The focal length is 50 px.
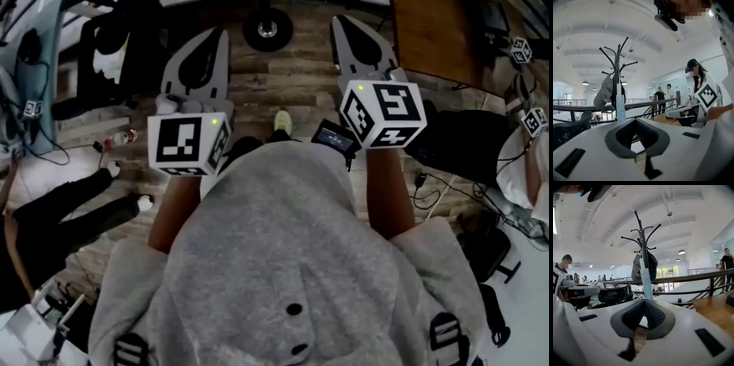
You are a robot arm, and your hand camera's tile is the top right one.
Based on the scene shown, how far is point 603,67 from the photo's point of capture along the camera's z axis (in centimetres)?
314.9

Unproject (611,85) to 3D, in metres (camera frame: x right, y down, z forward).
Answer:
(-0.251, -0.044, 0.373)

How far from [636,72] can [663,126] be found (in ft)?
16.08

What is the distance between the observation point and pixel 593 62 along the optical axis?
244.2cm

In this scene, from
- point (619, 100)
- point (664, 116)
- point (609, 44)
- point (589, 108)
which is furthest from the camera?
point (609, 44)

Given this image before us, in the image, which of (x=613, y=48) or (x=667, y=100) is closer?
(x=667, y=100)

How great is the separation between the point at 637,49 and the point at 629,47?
0.46m

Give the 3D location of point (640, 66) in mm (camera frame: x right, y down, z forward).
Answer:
(-182, -1970, 4186)

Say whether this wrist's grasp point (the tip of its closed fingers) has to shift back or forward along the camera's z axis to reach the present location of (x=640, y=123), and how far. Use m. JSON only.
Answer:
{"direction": "back", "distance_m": 0.024}

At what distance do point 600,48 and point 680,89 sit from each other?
4774 mm

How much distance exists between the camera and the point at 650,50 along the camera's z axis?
2.72 metres

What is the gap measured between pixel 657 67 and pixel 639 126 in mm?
3388

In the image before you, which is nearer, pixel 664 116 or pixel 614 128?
pixel 614 128

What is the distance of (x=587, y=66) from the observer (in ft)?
7.87

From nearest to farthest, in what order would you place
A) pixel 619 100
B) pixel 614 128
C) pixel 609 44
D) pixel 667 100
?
pixel 614 128, pixel 619 100, pixel 667 100, pixel 609 44

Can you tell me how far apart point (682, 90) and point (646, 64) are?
332.5 cm

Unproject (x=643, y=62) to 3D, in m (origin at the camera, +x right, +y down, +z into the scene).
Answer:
(0.031, -2.135, 3.746)

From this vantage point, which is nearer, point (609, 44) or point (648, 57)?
point (609, 44)

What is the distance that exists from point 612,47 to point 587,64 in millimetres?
2360

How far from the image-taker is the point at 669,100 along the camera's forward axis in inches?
58.67

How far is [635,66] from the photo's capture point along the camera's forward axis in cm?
409.1

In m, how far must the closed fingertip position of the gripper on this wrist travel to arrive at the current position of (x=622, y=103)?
0.27

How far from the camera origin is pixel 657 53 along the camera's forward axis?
9.610ft

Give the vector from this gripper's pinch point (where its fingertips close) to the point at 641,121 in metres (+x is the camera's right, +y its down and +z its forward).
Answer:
(0.007, 0.001, -0.023)

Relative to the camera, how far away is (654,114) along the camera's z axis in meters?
1.16

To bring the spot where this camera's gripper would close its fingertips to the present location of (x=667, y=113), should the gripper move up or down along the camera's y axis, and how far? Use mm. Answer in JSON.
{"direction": "down", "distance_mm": 28}

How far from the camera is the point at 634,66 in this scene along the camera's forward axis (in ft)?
13.19
